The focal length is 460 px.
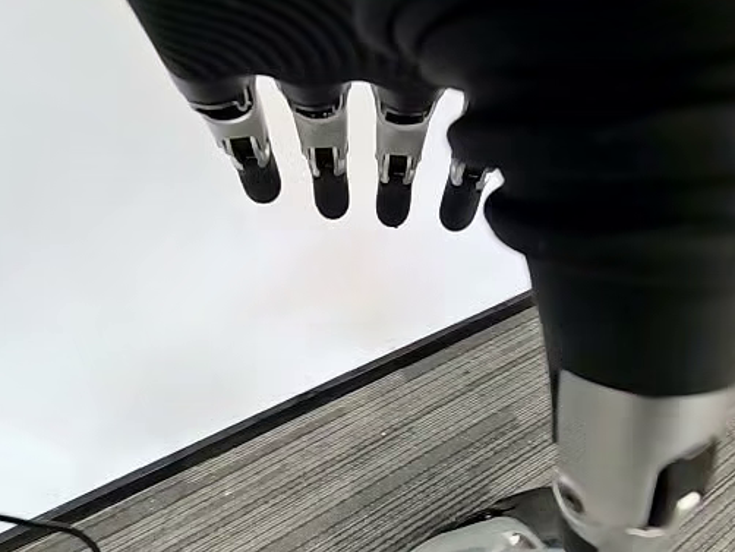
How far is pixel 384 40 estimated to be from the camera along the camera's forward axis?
0.213 ft

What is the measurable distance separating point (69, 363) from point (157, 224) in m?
0.16

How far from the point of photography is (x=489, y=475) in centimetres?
58.9

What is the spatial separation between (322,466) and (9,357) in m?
0.35

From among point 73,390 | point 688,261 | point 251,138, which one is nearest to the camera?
point 688,261

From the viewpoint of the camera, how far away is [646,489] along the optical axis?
6.9 cm

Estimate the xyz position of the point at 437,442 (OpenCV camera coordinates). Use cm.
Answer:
(9.4, 22.6, 60.1)

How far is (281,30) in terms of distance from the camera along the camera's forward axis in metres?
0.08

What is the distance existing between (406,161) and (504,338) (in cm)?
59.0

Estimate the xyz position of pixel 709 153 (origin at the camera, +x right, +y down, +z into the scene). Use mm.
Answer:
(33, -12, 47)

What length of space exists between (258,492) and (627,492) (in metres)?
0.54

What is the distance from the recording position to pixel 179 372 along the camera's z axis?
0.47 metres

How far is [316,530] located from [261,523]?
0.07 meters

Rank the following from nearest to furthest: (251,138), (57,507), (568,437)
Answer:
(568,437) → (251,138) → (57,507)

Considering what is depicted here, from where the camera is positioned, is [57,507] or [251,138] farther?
[57,507]

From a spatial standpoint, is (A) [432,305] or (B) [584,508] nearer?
(B) [584,508]

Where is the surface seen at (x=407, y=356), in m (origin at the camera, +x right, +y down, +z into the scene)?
(0.059, 0.118, 0.659)

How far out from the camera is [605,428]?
0.220ft

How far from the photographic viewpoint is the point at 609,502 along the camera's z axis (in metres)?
0.07

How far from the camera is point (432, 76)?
0.07m

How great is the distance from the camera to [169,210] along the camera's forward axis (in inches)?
14.35

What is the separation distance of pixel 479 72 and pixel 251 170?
0.12 m
